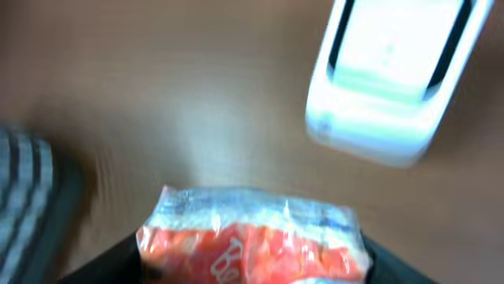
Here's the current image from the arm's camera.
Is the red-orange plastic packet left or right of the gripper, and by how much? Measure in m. Right by 0.001 meters.
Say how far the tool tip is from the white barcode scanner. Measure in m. 0.142 meters.
